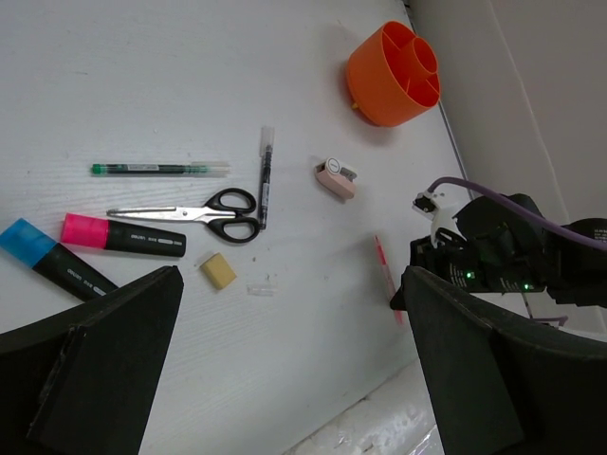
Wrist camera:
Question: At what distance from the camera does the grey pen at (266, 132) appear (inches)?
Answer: roughly 19.0 inches

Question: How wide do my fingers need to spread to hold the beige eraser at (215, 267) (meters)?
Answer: roughly 0.031 meters

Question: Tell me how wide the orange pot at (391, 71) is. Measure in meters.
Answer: roughly 0.145 meters

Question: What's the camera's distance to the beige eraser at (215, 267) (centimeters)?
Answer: roughly 38.0 centimeters

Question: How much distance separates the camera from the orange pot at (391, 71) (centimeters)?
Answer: roughly 53.2 centimeters

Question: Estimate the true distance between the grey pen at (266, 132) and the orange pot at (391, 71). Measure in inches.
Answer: roughly 8.2 inches

